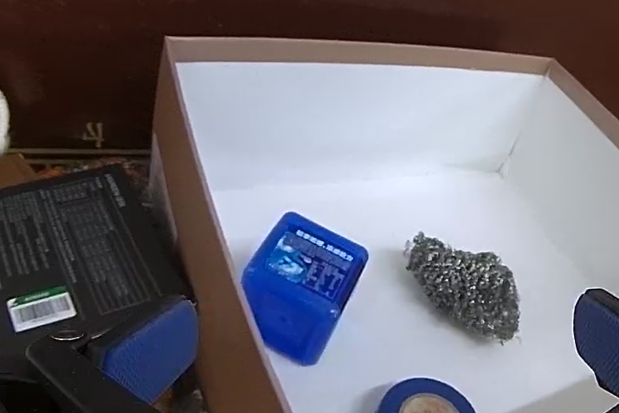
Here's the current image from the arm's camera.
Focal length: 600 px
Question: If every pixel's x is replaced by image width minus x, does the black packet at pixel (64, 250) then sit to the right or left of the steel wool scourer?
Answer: Right

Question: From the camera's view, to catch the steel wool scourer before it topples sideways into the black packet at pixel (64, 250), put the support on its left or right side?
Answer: Left

